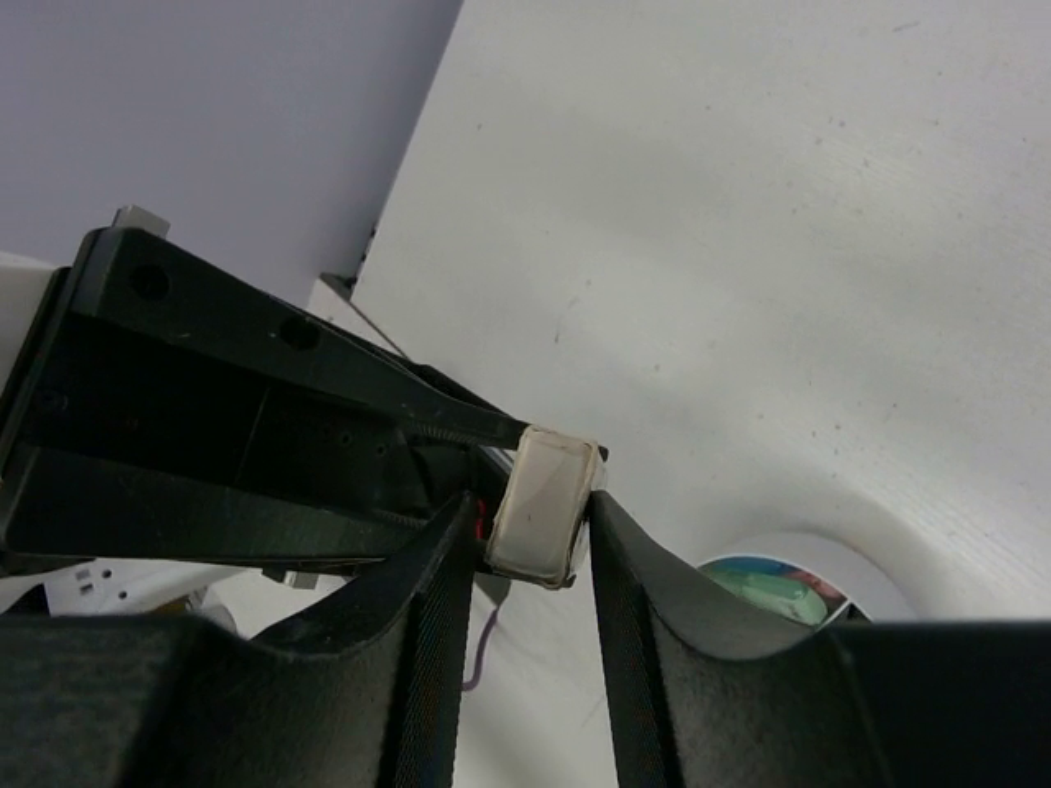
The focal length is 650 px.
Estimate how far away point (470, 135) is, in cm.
59.8
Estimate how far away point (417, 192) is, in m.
0.644
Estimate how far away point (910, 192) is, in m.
0.386
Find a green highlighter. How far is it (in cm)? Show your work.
Pixel: (785, 598)
Opposite edges: (709, 566), (827, 613)
Span in the image = √((827 − 709)² + (613 − 566)²) = 127 px
Real span ≈ 7.1 cm
Depth = focal length × real span ÷ span in the image = 650 × 7.1 ÷ 127 = 36.3 cm
